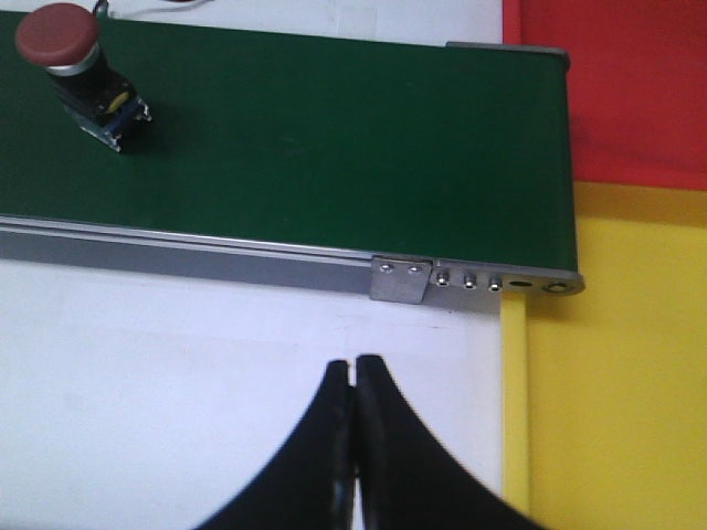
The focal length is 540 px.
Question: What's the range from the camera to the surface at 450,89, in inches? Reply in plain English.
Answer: That's 13 inches.

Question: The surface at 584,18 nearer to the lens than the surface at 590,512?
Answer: No.

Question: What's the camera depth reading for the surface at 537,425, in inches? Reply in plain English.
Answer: 12 inches, roughly.

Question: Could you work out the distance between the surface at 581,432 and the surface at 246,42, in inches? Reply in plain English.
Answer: Close to 12 inches.

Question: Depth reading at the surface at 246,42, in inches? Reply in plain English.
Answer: Maybe 14 inches.

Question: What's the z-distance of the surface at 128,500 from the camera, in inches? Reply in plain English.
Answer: Maybe 12 inches.

